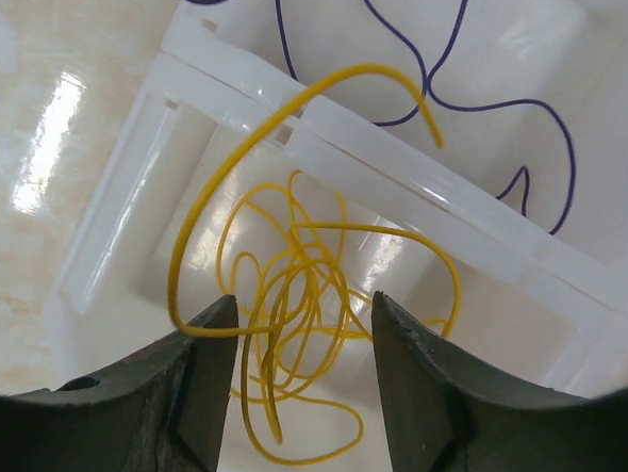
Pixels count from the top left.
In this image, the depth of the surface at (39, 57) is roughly 18.5 centimetres.
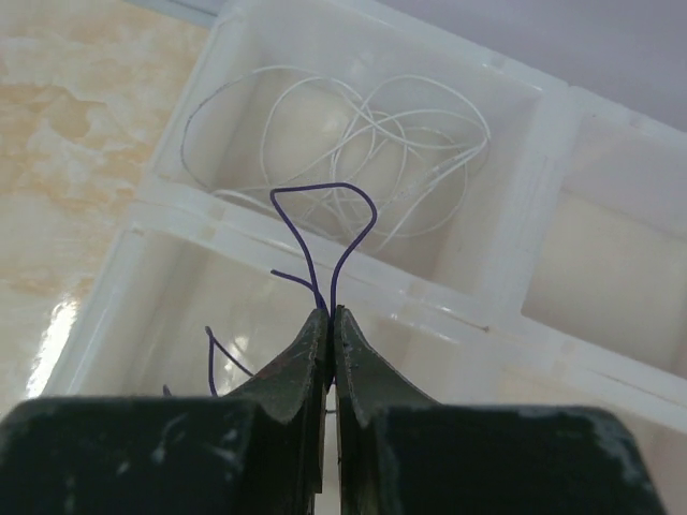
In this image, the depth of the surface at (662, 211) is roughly 24.7 centimetres.
